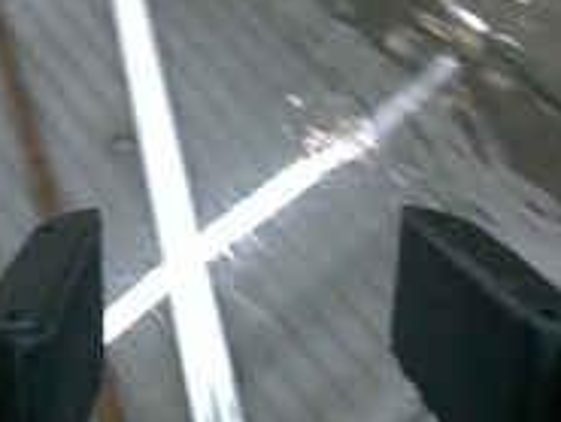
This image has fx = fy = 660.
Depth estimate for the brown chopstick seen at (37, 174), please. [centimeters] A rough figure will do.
22 centimeters
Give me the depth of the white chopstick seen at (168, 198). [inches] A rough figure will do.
9 inches
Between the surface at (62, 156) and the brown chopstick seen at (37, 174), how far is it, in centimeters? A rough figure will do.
1 centimeter
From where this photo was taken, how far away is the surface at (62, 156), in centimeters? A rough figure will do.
23 centimeters
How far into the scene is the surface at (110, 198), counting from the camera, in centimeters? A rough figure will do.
22 centimeters
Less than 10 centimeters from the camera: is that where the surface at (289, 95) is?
No
